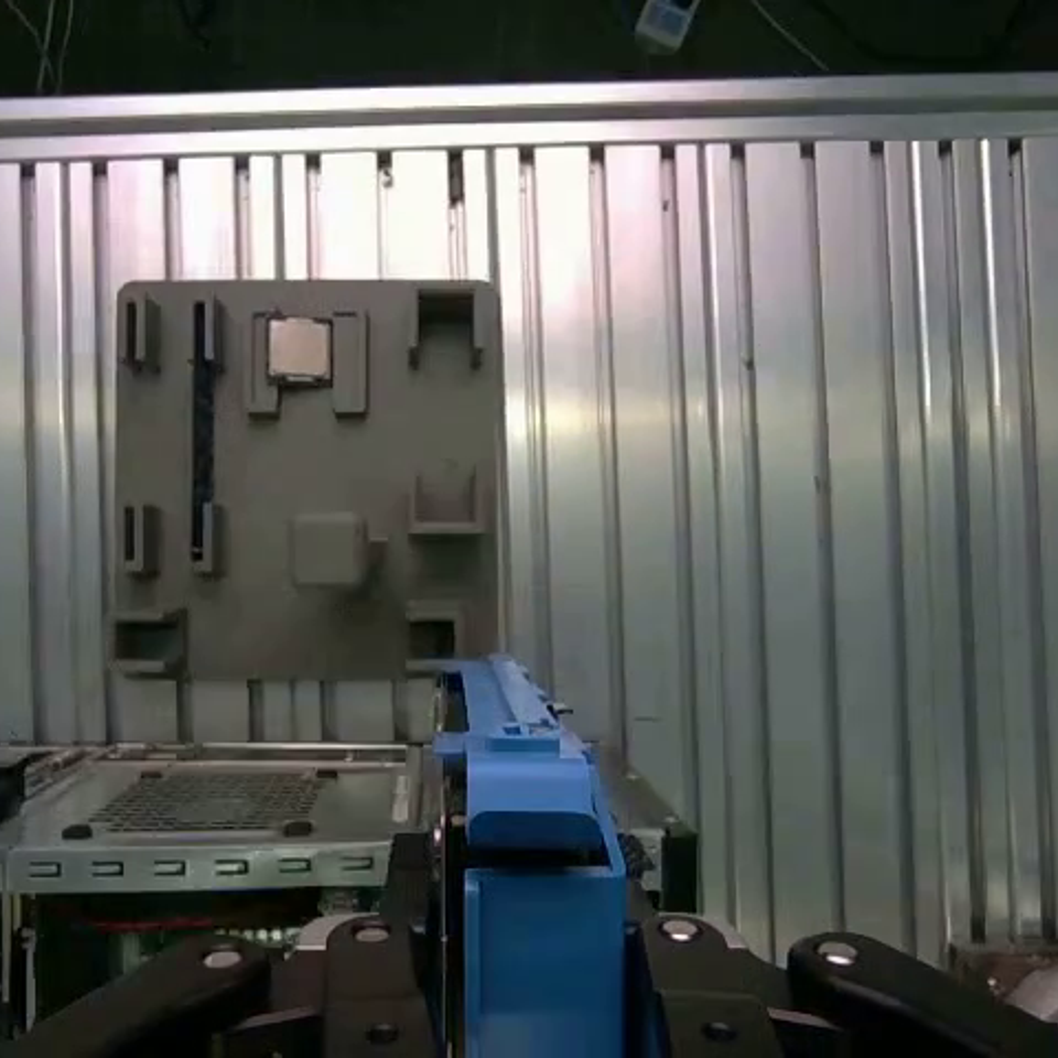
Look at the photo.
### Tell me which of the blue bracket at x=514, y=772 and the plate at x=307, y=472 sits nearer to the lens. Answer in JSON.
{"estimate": "blue bracket"}

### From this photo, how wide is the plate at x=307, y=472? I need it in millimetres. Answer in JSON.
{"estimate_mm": 210}

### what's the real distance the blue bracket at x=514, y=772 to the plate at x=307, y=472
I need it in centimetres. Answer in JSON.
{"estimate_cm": 37.2}

